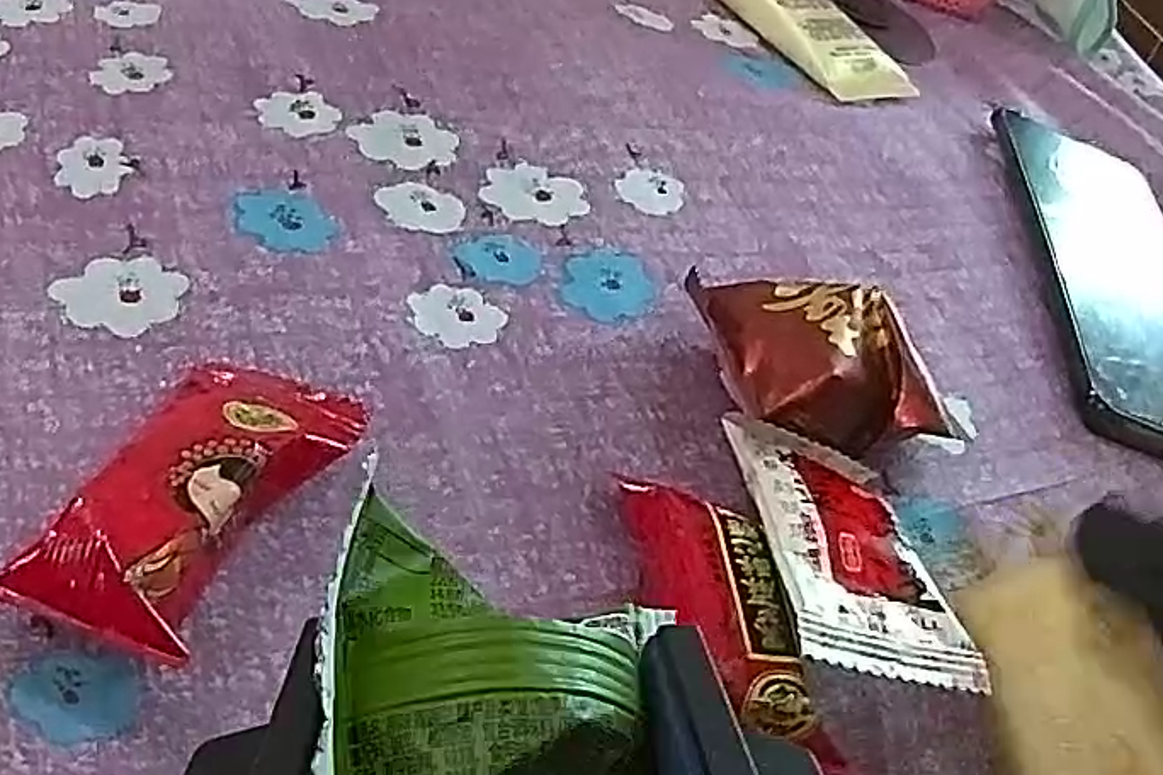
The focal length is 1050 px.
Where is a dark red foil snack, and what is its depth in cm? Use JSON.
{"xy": [119, 566], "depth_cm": 14.2}
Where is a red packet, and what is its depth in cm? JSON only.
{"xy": [704, 566], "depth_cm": 17.2}
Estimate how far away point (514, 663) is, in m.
0.104
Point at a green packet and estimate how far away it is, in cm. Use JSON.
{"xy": [488, 758], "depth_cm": 9.6}
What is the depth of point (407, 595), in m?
0.111
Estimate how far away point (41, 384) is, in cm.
18.0
